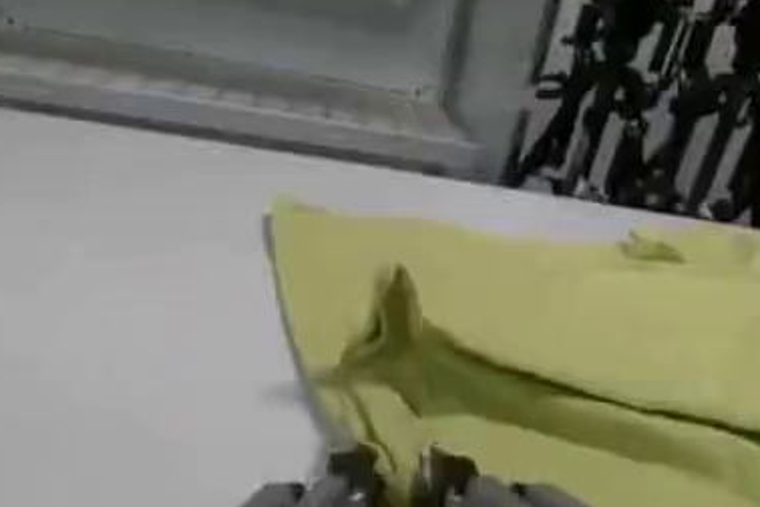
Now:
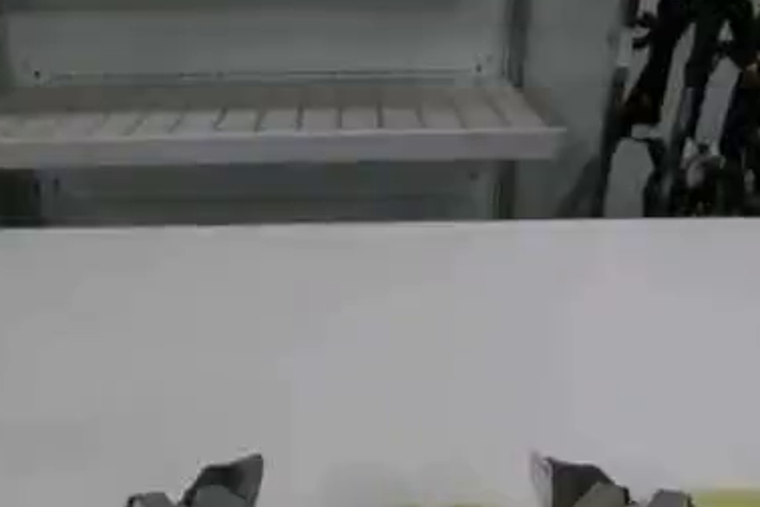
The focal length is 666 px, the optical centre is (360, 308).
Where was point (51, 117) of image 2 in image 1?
[24, 59]
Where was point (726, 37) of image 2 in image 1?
[620, 97]
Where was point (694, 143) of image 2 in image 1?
[586, 183]
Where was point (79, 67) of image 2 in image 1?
[53, 23]
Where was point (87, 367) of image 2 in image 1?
[92, 195]
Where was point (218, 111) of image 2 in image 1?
[180, 82]
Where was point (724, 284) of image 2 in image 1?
[565, 232]
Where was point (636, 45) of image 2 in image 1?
[550, 96]
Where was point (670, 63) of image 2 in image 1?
[577, 113]
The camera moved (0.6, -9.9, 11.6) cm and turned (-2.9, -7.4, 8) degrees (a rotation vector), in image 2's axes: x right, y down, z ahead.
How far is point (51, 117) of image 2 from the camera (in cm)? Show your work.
Same point in image 1: (24, 59)
Lens distortion: small
Corrected for the turn = (24, 59) rotated by (2.9, 7.4, -8) degrees = (89, 77)
Shift in y = 77 - 117 = -40 px
Pixels from centre = 77 - 308 = -231 px
Depth = (focal length * move down - pixels from centre * move ahead) / shift = (666 * (-9.9) - (-231) * 11.6) / (-40) = (-6593.4 - (-2679.6)) / (-40) = -3913.8 / (-40) = 97.8 cm
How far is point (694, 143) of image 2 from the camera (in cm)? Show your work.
Same point in image 1: (586, 183)
Lens distortion: small
Corrected for the turn = (586, 183) rotated by (2.9, 7.4, -8) degrees = (666, 101)
Shift in y = 101 - 143 = -42 px
Pixels from centre = 101 - 308 = -207 px
Depth = (focal length * move down - pixels from centre * move ahead) / shift = (666 * (-9.9) - (-207) * 11.6) / (-42) = (-6593.4 - (-2401.2)) / (-42) = -4192.2 / (-42) = 99.8 cm
